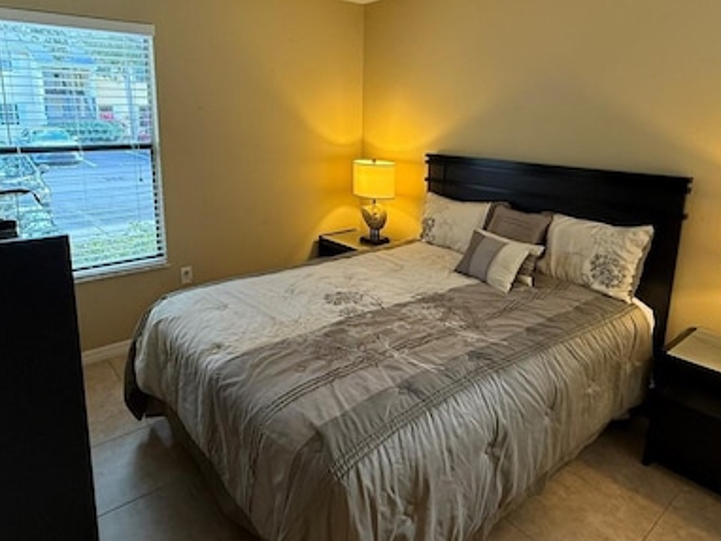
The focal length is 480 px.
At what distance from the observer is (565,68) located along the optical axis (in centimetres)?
266

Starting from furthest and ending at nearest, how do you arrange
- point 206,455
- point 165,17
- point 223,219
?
point 223,219 > point 165,17 > point 206,455

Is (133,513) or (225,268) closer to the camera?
(133,513)

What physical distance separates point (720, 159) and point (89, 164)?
11.1 ft

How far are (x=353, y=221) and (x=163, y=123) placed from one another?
186 centimetres

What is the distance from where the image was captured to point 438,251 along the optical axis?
122 inches

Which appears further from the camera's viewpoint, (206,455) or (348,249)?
(348,249)

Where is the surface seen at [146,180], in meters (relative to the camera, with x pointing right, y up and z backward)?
(-1.40, 0.61, -3.04)

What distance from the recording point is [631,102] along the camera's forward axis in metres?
2.46

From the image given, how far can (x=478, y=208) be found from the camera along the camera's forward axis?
304 cm

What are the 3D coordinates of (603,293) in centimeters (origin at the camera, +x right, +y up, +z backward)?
(120, -9, -245)

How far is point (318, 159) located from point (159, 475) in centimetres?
250

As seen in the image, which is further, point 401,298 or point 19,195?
point 401,298

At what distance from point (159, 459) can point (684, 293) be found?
8.67 ft

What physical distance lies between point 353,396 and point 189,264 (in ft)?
7.25

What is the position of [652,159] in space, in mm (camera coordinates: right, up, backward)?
(1496, 590, -2457)

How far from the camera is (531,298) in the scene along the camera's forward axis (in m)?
2.39

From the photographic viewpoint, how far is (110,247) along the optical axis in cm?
302

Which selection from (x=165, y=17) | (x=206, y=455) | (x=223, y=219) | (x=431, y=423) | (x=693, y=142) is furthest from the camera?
(x=223, y=219)

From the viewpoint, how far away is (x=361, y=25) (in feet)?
12.3

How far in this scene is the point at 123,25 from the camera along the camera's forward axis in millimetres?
2634

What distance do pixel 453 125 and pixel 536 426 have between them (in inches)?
86.0

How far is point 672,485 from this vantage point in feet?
7.37
